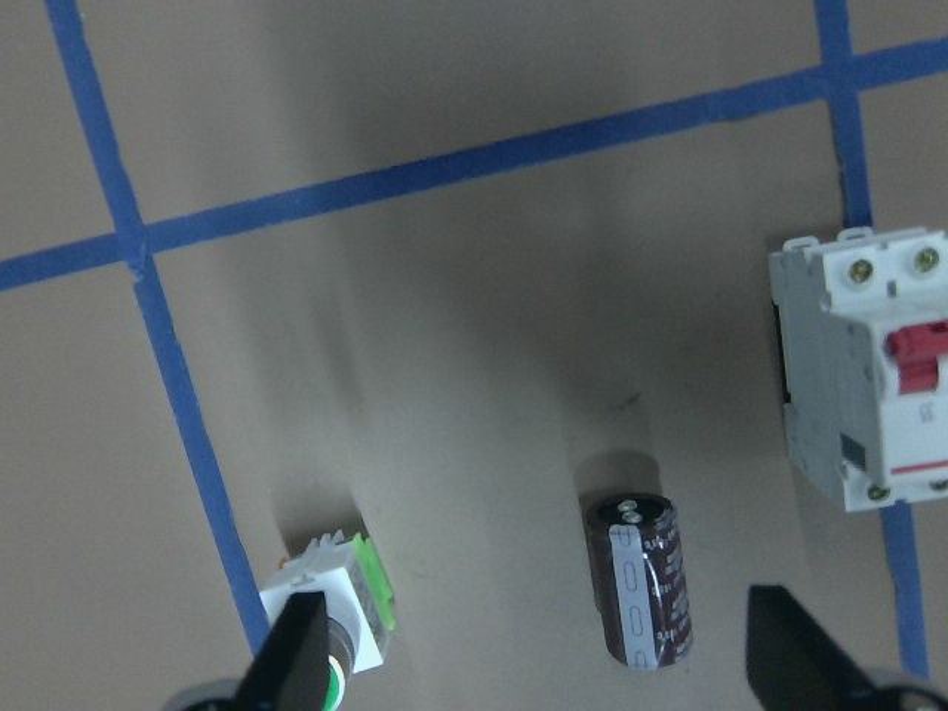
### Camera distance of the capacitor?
215 mm

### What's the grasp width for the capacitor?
30 mm

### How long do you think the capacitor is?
56 mm

